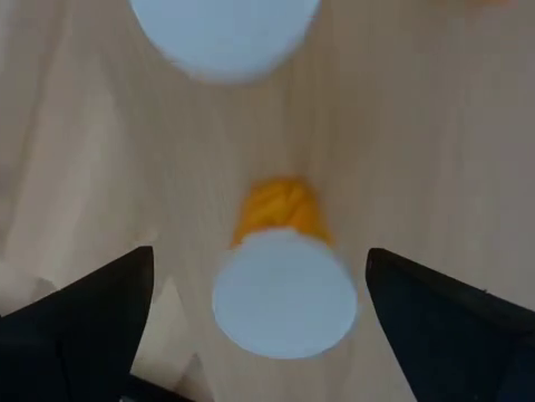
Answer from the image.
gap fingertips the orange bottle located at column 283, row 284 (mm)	7
